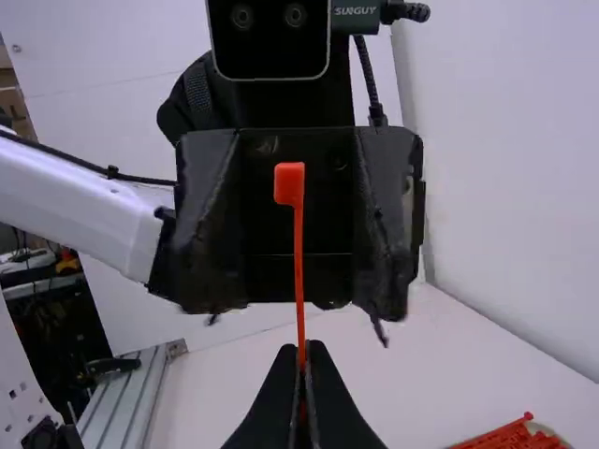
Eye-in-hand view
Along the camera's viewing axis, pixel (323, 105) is 156 millimetres out.
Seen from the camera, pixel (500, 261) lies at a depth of 695 millimetres.
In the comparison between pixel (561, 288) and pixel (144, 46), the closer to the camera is pixel (561, 288).
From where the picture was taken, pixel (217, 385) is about 697 millimetres away.
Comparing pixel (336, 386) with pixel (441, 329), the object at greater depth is pixel (441, 329).
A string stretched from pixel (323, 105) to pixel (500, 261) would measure 664 millimetres.
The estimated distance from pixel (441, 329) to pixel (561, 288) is 231 millimetres.
